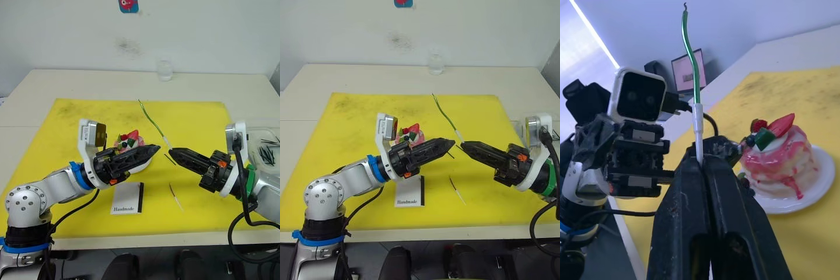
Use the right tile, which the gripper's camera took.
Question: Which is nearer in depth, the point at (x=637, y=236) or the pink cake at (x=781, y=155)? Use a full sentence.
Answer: Between the point at (x=637, y=236) and the pink cake at (x=781, y=155), the one that comes first in depth is the pink cake at (x=781, y=155).

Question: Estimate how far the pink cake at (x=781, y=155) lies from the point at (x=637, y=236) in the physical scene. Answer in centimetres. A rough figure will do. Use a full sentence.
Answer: The distance from the point at (x=637, y=236) to the pink cake at (x=781, y=155) is 27 centimetres.

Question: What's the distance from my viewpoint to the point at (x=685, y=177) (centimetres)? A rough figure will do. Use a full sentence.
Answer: The point at (x=685, y=177) appears at a camera distance of 7 centimetres.

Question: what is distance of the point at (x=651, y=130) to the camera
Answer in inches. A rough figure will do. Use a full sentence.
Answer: The point at (x=651, y=130) has a depth from the camera of 7 inches.

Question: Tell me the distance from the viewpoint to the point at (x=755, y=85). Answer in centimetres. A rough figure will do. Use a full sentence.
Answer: The estimated depth of the point at (x=755, y=85) from the camera is 60 centimetres.

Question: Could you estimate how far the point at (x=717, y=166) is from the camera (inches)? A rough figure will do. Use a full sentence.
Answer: From where the picture was taken, the point at (x=717, y=166) is about 3 inches away.

